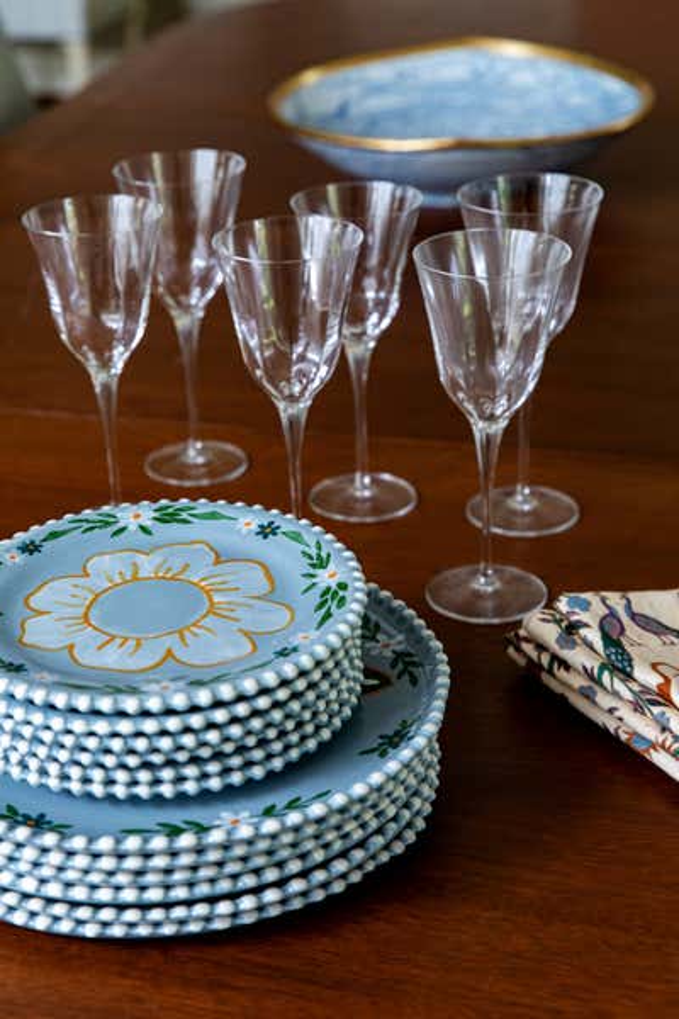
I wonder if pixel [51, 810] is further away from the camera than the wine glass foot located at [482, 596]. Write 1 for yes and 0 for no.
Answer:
0
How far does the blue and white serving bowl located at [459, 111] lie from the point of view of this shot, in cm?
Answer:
About 217 cm.
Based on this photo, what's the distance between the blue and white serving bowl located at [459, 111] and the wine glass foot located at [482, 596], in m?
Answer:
About 0.93 m.
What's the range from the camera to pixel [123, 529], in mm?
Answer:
About 1213 mm.
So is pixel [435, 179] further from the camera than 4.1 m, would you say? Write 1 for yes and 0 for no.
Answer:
0
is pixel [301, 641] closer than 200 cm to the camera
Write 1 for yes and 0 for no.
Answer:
1
